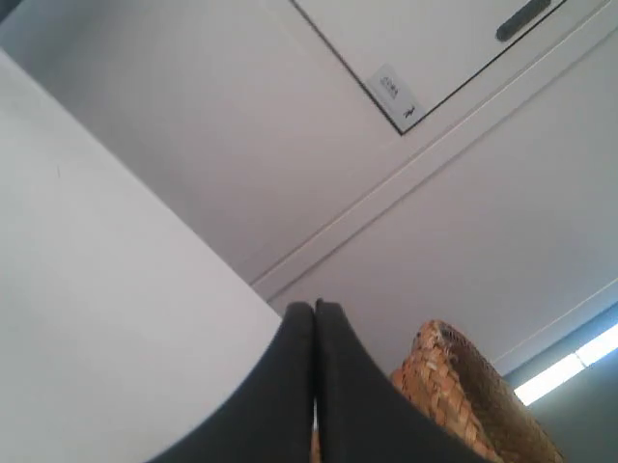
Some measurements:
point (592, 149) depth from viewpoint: 111.7 centimeters
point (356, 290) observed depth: 122.3 centimeters
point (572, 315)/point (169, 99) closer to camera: point (169, 99)
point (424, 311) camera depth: 124.4 centimeters
